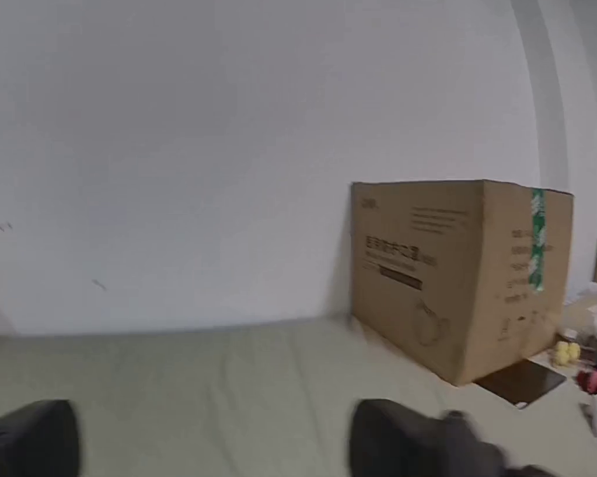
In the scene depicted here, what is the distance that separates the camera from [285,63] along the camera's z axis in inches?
43.08

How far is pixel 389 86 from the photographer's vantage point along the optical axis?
1.267m

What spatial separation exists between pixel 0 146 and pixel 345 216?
4.143 ft

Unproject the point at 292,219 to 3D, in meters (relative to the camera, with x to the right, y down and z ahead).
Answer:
(-0.022, -0.067, 1.170)

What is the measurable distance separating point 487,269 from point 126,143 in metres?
1.076

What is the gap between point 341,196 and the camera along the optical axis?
1234 mm

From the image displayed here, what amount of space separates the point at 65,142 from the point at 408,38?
1446 mm

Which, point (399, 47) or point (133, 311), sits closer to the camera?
point (133, 311)

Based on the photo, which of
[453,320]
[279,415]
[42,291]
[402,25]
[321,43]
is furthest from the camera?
[402,25]

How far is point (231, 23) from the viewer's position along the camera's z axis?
1.004 metres

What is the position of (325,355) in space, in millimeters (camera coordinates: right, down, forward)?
(88, 330, 913)

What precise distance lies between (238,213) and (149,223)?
11.86 inches

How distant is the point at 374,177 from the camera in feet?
4.205

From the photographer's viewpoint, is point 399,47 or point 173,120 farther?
point 399,47

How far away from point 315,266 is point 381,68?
0.850 m

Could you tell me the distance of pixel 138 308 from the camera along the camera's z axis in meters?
0.998

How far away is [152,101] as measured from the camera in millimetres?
939

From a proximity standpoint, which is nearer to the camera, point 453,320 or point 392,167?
point 453,320

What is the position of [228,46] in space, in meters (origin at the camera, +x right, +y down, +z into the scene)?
(-0.208, -0.670, 1.011)

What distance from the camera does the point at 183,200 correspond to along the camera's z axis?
40.10 inches

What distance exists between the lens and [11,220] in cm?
79.4

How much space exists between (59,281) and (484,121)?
2013 mm

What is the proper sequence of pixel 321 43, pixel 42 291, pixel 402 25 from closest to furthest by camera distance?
pixel 42 291
pixel 321 43
pixel 402 25
